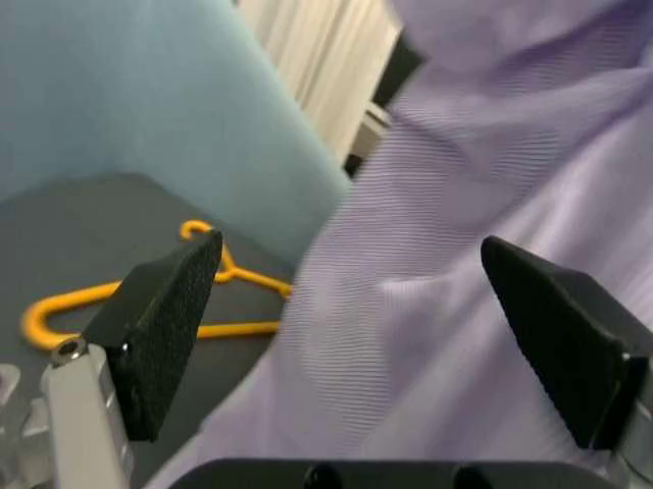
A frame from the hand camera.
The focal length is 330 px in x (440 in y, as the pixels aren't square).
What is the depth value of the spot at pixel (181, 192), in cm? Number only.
63.7
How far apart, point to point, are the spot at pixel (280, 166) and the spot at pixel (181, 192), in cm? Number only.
20.1
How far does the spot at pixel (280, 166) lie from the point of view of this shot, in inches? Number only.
23.6
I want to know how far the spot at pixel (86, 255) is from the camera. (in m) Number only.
0.407
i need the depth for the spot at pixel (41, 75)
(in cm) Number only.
43.0
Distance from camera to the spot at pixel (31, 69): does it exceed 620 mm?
No.
